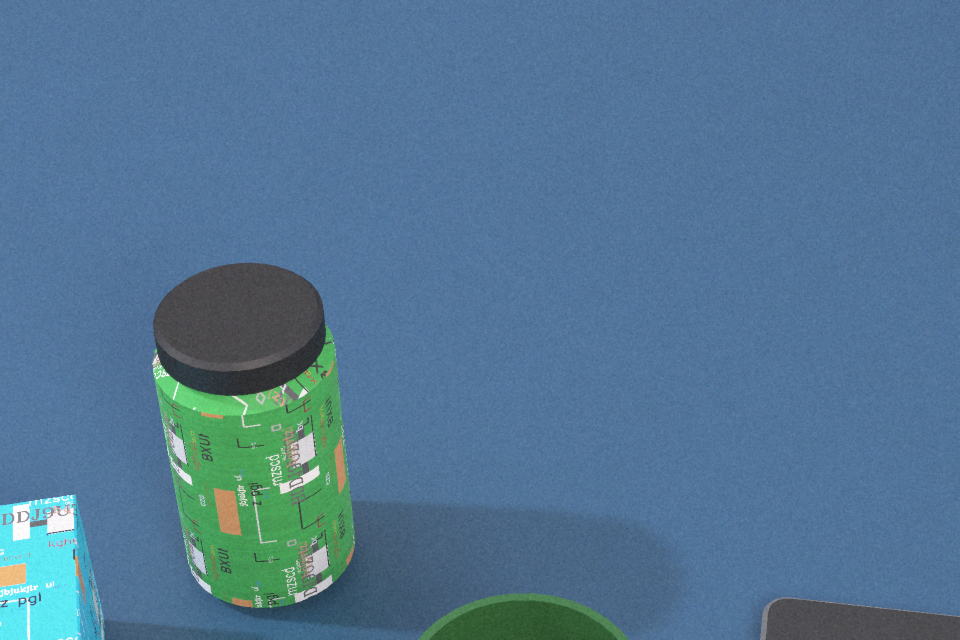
Q: Which one's further back, the surface at (575, 613) or the surface at (847, 432)?
[1] the surface at (847, 432) [2] the surface at (575, 613)
A: 1
Q: Which sits further from the lens, the jar near (254, 433) or the surface at (416, 507)?
[1] the surface at (416, 507) [2] the jar near (254, 433)
A: 1
Q: Which one is deeper in the image, the surface at (777, 288) or the surface at (67, 624)?
[1] the surface at (777, 288) [2] the surface at (67, 624)
A: 1
Q: the surface at (18, 519) further than 1.3 meters from cam
[1] No [2] Yes
A: 1
Q: Say the depth of the surface at (923, 79).
[1] 1.015 meters [2] 1.813 meters
A: 1
Q: How far would I have to move to get from the surface at (847, 432) to the jar near (254, 433) in a straight line?
[1] 0.060 meters [2] 0.266 meters [3] 0.126 meters [4] 0.028 meters
A: 2
Q: Please determine how far apart the surface at (575, 613) and the surface at (777, 288) are.
[1] 0.313 meters [2] 0.147 meters
A: 1
Q: How far is the surface at (18, 519) away from the surface at (416, 507)?
[1] 0.167 meters [2] 0.344 meters
A: 1
